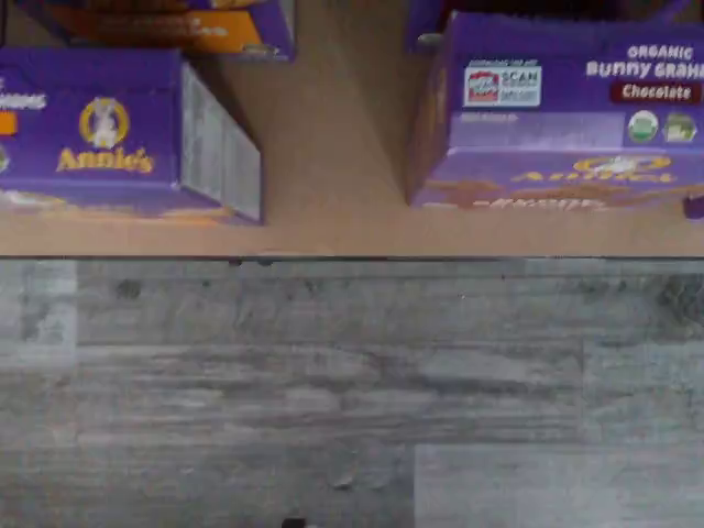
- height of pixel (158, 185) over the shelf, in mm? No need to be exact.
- It's 201 millimeters up.
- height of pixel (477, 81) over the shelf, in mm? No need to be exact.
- Its height is 202 millimeters.
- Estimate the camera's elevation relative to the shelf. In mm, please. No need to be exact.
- It's 424 millimeters up.
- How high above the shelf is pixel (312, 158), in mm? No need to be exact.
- Its height is 0 millimeters.
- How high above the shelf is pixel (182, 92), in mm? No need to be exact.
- It's 196 millimeters up.
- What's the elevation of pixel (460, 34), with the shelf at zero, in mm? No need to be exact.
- It's 201 millimeters up.
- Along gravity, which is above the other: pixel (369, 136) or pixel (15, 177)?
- Pixel (15, 177) is higher.
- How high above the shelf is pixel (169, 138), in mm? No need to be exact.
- Its height is 202 millimeters.
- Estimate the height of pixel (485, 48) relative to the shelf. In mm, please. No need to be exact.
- It's 202 millimeters up.
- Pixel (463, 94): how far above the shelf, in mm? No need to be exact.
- Its height is 202 millimeters.
